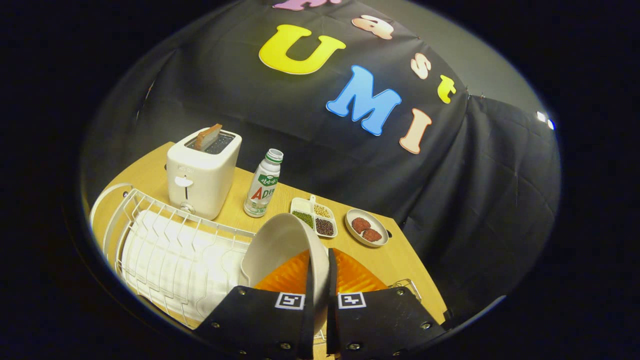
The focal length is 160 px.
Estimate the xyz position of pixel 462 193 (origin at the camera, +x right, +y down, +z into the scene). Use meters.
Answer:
(0.874, 0.049, 0.759)

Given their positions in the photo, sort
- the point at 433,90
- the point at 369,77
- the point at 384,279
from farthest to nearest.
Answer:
the point at 433,90, the point at 369,77, the point at 384,279

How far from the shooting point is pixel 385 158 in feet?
2.695

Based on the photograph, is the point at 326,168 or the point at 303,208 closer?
the point at 303,208

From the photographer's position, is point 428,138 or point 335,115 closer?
point 335,115

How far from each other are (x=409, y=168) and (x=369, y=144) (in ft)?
1.116

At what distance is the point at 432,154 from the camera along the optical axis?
2.899 feet

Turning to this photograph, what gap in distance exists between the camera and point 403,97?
0.663m

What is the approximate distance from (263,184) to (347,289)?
0.295 metres

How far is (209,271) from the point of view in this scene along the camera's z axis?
0.191 m

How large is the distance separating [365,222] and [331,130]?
464mm

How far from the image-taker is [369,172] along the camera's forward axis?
0.842 m

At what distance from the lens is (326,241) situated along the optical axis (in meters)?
0.455

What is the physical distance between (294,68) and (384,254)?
0.884 m

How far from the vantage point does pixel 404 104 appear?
2.249 feet

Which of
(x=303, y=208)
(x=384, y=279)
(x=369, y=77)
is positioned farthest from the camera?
(x=369, y=77)

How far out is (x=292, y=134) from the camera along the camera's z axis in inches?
25.23

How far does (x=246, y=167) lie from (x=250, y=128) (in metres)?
0.199

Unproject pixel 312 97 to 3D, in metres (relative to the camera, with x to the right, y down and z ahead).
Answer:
(-0.049, -0.417, 0.574)

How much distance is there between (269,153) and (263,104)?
1.270ft

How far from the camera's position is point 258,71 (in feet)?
1.444

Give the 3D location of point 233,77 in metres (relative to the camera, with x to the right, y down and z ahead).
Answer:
(-0.353, -0.484, 0.419)
